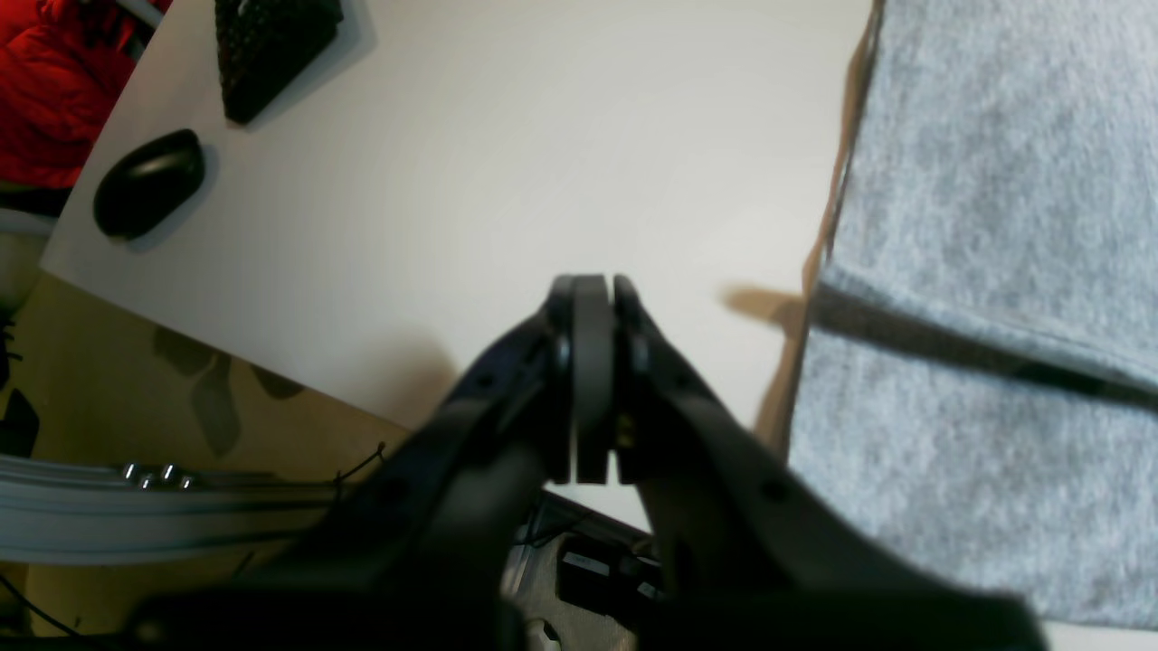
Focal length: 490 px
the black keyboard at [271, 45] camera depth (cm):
38
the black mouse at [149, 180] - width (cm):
6
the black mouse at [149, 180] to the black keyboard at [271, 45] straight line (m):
0.16
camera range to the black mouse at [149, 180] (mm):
408
